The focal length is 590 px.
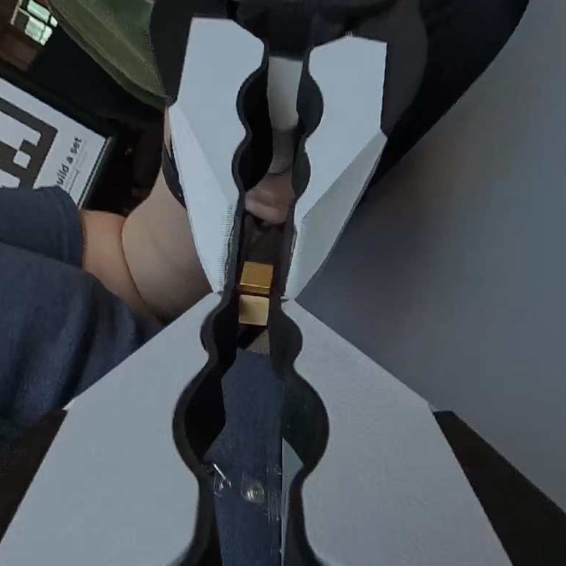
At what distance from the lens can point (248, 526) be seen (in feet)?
0.827

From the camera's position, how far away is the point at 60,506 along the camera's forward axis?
2.91 inches

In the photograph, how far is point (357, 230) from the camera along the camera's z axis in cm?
33.2

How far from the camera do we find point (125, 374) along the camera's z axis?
4.00 inches

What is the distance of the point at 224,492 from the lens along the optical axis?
25.6cm

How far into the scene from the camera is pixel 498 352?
0.675 ft

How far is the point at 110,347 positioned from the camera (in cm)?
31.6
